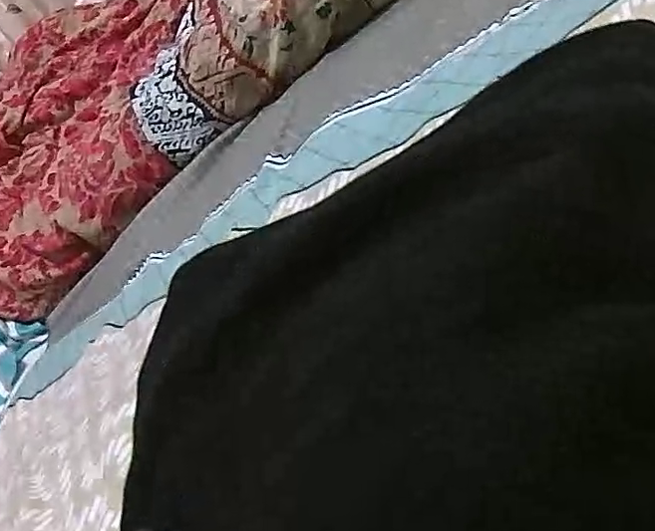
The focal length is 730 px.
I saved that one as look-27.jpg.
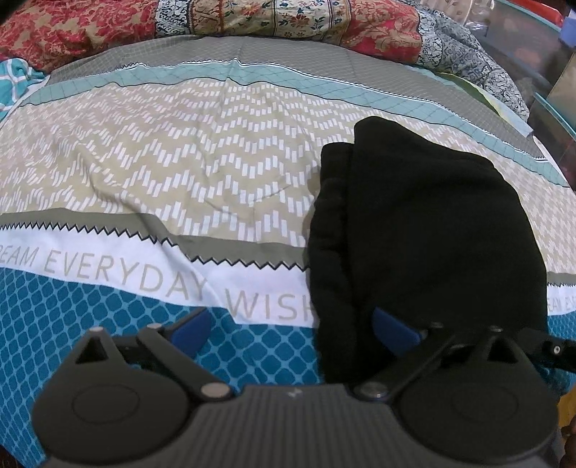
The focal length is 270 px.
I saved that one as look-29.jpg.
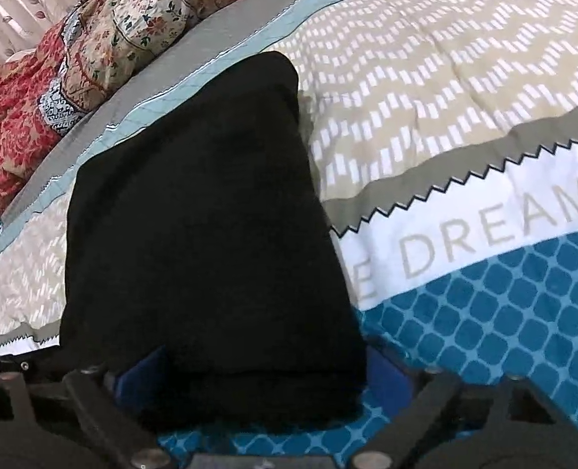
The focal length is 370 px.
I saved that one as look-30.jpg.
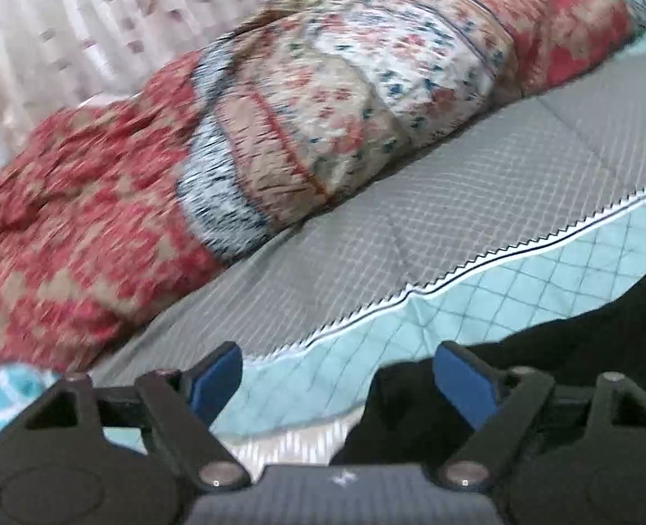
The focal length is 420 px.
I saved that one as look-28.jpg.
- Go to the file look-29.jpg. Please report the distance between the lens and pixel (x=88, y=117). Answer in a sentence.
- Pixel (x=88, y=117) appears at a camera distance of 22.9 centimeters.
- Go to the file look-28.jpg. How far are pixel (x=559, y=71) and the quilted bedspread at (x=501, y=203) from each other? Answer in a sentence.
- Taking depth into account, pixel (x=559, y=71) and the quilted bedspread at (x=501, y=203) are 22.5 centimeters apart.
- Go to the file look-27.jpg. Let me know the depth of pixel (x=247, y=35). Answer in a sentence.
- The camera's distance to pixel (x=247, y=35) comes out to 69.6 centimeters.
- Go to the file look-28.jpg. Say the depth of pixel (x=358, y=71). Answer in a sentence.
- The camera is separated from pixel (x=358, y=71) by 43.7 centimeters.
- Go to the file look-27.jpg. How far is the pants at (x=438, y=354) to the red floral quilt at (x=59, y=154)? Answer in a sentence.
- The pants at (x=438, y=354) and the red floral quilt at (x=59, y=154) are 89.7 centimeters apart.
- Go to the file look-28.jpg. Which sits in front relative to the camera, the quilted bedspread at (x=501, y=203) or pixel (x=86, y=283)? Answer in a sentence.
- Weighing the quilted bedspread at (x=501, y=203) against pixel (x=86, y=283) for camera distance, the nearer is the quilted bedspread at (x=501, y=203).
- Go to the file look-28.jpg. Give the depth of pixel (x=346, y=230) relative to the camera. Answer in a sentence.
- Pixel (x=346, y=230) has a depth from the camera of 43.8 centimeters.
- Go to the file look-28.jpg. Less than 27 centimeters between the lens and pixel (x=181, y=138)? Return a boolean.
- false
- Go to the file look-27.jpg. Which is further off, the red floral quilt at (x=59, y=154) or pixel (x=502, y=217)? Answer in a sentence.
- Of the red floral quilt at (x=59, y=154) and pixel (x=502, y=217), the one with the larger depth is the red floral quilt at (x=59, y=154).
